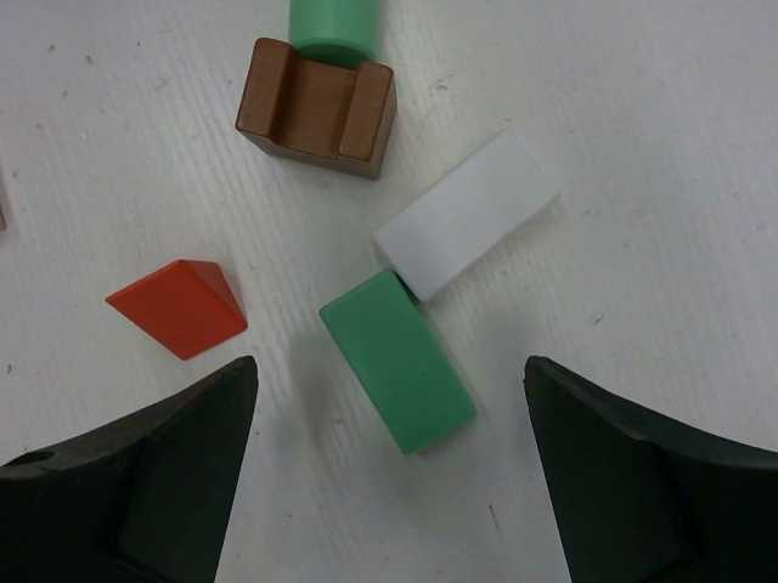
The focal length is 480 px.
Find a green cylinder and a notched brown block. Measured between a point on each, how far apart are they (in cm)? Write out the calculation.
Green cylinder: pixel (331, 30), depth ≈ 15.0 cm
Notched brown block: pixel (311, 112), depth ≈ 15.4 cm
Gap across the image ≈ 2.5 cm
Depth gap = 15.4 - 15.0 = 0.4 cm
Straight-line distance = √(gap across the image² + depth gap²) = √(2.5² + 0.4²) = 2.5 cm
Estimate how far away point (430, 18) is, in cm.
17.5
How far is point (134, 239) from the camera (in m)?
0.18
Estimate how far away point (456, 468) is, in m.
0.18
